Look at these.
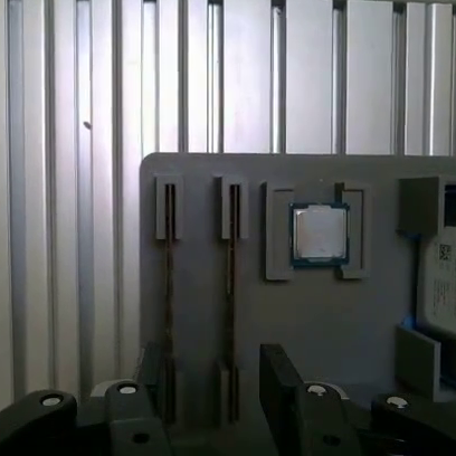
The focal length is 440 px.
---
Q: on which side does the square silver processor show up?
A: Right.
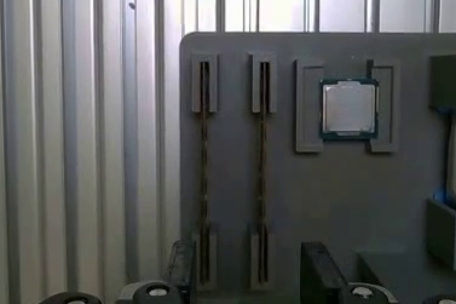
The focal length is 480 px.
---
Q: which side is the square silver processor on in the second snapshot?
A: Right.
